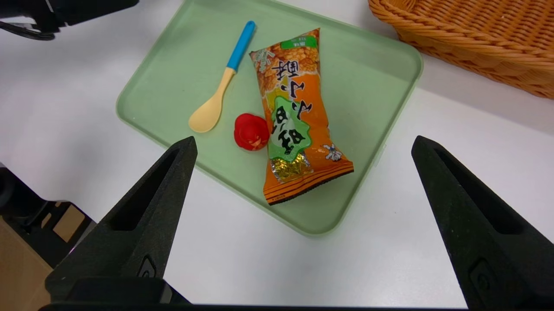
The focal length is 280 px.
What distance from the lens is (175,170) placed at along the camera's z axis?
0.096 m

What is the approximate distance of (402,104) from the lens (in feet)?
1.113

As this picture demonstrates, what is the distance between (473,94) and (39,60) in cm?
71.6

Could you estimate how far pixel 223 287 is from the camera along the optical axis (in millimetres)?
334

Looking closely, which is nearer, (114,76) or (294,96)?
(294,96)

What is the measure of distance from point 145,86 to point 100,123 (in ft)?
0.309

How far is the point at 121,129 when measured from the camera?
0.434 meters

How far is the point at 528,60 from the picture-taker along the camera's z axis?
0.243 meters

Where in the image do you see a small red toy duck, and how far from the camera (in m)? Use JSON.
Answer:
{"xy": [251, 131], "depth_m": 0.340}

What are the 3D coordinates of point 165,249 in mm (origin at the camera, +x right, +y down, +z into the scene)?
(-35, 29, 87)

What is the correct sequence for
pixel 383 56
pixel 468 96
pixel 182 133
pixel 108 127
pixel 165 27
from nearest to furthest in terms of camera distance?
pixel 468 96
pixel 383 56
pixel 182 133
pixel 108 127
pixel 165 27

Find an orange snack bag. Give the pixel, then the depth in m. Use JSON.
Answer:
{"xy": [298, 116], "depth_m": 0.313}

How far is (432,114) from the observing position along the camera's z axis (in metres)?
0.333

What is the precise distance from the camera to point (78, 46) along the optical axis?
1.668 ft

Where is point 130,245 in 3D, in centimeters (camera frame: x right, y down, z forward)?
(-3.6, 2.1, 6.8)

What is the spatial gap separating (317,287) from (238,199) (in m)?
0.140

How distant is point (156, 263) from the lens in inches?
3.18

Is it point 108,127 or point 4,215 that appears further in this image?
point 4,215

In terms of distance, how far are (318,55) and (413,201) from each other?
0.675 ft
